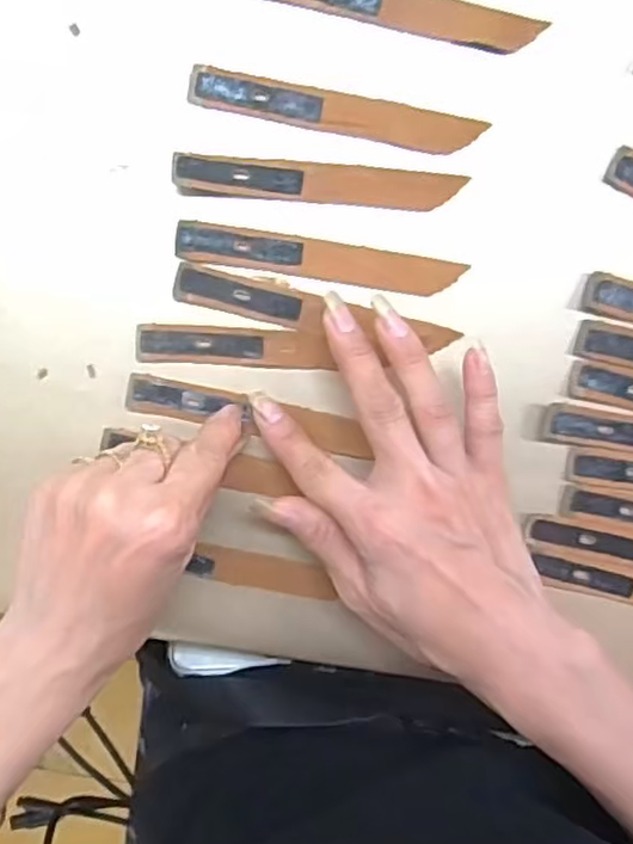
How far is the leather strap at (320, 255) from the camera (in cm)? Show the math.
Edges: (174, 237), (456, 281)
Real size ≈ 12.4 cm
Size in the image = √((456 − 174)² + (281 − 237)²) = 285 px
Focal length ≈ 760 px
Depth = focal length × real size ÷ size in the image = 760 × 12.4 ÷ 285 = 33.1 cm
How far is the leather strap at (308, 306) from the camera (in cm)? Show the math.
Edges: (175, 279), (447, 346)
Real size ≈ 12.4 cm
Size in the image = √((447 − 175)² + (346 − 279)²) = 280 px
Depth = focal length × real size ÷ size in the image = 760 × 12.4 ÷ 280 = 33.7 cm
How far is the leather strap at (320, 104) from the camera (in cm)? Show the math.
Edges: (188, 81), (473, 142)
Real size ≈ 12.4 cm
Size in the image = √((473 − 188)² + (142 − 81)²) = 291 px
Depth = focal length × real size ÷ size in the image = 760 × 12.4 ÷ 291 = 32.4 cm
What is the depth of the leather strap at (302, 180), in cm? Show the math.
Edges: (171, 172), (458, 193)
Real size ≈ 12.3 cm
Size in the image = √((458 − 171)² + (193 − 172)²) = 288 px
Depth = focal length × real size ÷ size in the image = 760 × 12.3 ÷ 288 = 32.5 cm
